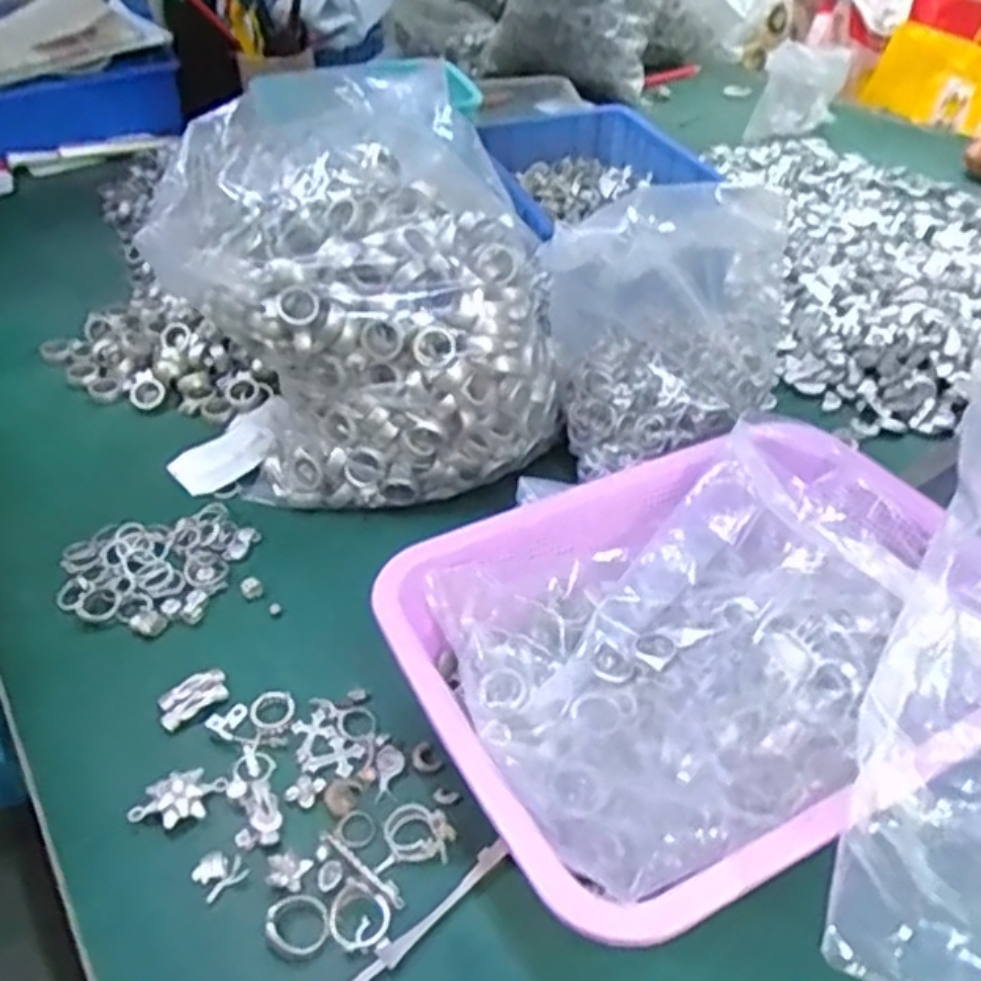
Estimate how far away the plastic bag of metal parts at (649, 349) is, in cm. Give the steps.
Endpoints: (651, 185), (651, 459)
Physical size ≈ 18.1 cm
Size in pixels = 459 - 185 = 274 px
Focal length ≈ 880 px
Distance = focal length · physical size / size in pixels = 880 · 18.1 / 274 = 58.1 cm
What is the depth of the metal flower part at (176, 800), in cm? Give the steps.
Endpoints: (127, 818), (226, 781)
Physical size ≈ 5.2 cm
Size in pixels = √((226 - 127)² + (818 - 781)²) = 106 px
Distance = focal length · physical size / size in pixels = 880 · 5.2 / 106 = 43.2 cm
